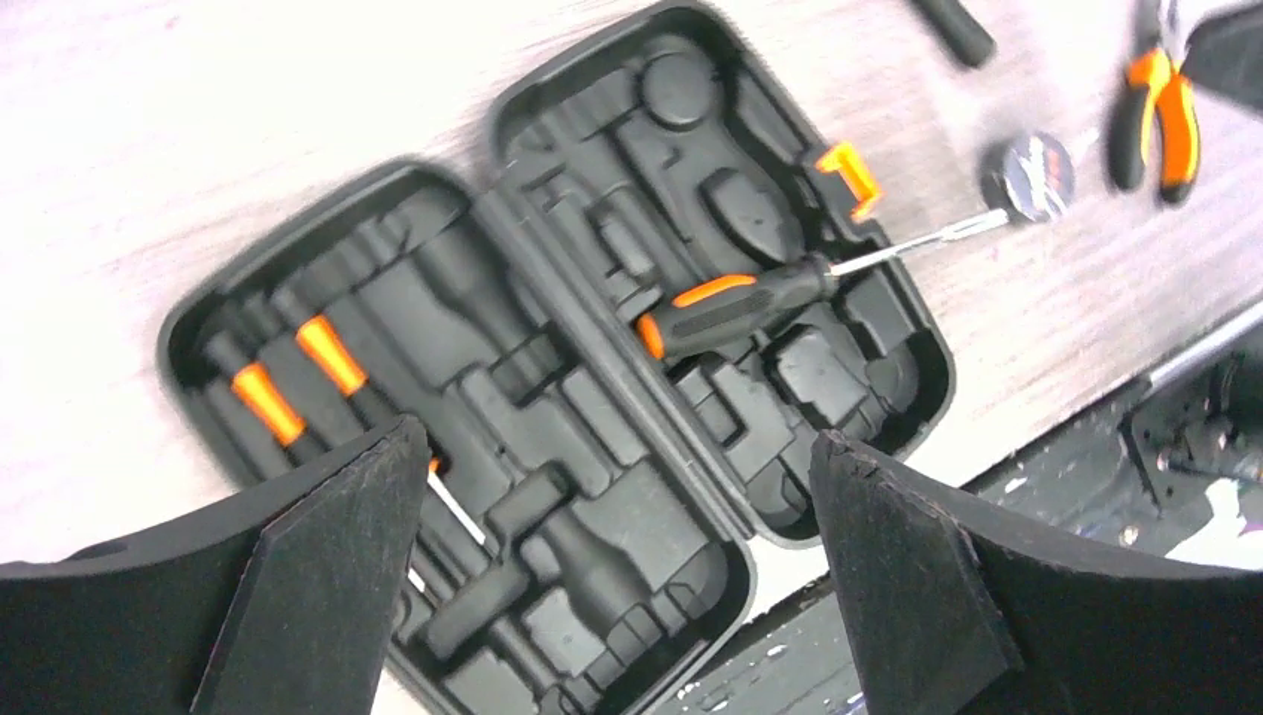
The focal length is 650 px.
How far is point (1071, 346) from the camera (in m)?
0.400
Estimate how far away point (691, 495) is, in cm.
29.4
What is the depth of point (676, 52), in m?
0.316
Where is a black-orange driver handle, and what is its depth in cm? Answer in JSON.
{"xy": [717, 313], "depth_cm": 29.9}
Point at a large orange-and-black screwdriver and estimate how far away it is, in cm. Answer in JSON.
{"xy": [247, 376], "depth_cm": 24.5}
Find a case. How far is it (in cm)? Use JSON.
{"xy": [624, 458], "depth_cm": 28.9}
